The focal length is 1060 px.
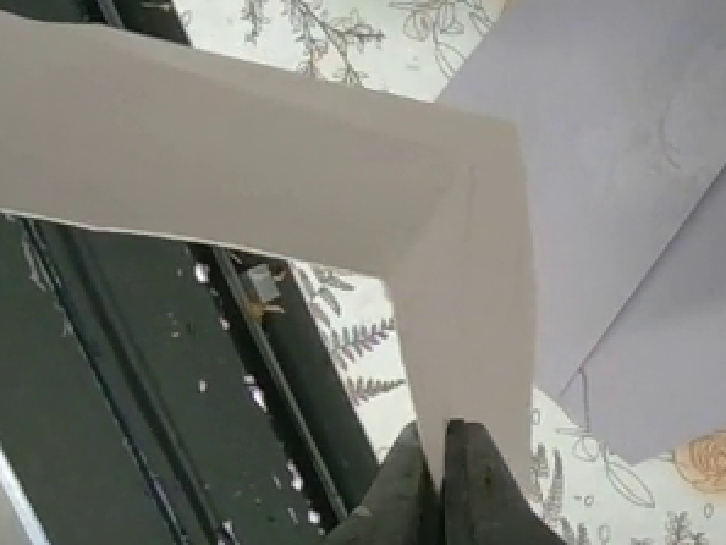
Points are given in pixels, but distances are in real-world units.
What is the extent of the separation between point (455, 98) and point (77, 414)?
196 millimetres

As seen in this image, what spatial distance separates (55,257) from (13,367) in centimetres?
5.0

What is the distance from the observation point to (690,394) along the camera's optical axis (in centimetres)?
33.7

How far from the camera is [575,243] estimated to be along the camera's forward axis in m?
0.341

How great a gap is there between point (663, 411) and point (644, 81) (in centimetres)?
10.7

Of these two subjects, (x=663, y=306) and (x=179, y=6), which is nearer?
(x=663, y=306)

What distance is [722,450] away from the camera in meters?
0.338

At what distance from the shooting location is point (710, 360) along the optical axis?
33.2 centimetres

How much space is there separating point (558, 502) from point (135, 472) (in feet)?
0.544

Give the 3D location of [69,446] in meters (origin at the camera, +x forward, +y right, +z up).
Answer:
(0.428, -0.115, -0.069)

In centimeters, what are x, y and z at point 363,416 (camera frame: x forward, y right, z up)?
(38.3, 0.1, -5.2)

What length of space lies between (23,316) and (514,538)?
35.7cm

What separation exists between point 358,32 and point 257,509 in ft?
0.594

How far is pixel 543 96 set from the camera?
1.100 feet

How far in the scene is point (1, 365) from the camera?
1.413 feet

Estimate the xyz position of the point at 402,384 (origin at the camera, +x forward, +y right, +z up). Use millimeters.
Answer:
(376, 15, -40)

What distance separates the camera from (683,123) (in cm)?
32.1

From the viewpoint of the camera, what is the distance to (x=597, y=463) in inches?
13.96

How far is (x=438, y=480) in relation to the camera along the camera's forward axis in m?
0.118
